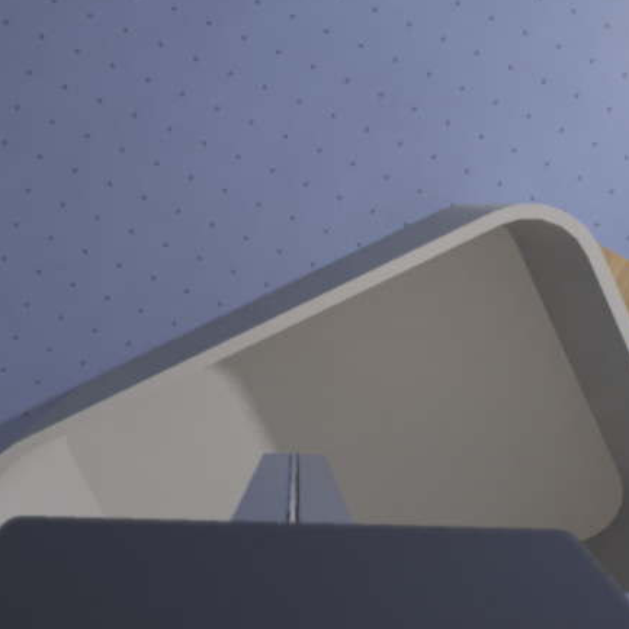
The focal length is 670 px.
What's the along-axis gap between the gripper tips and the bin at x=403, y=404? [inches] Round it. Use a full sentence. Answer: The fingertips would draw level with the bin at x=403, y=404 after a forward move of 7 inches.
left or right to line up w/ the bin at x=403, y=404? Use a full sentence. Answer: To reach the bin at x=403, y=404, the hand has to go right.
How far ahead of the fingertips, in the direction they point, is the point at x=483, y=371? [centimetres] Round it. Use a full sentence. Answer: Only counting the approach direction, the point at x=483, y=371 is forward of the fingertip plane by 17 centimetres.
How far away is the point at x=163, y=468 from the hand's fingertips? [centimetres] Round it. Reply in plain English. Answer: Straight-line range from the fingertips to the point at x=163, y=468: 19 centimetres.
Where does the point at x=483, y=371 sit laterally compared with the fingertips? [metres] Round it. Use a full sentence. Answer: Relative to the jaws, the side-to-side position of the point at x=483, y=371 is 0.09 metres to the right.
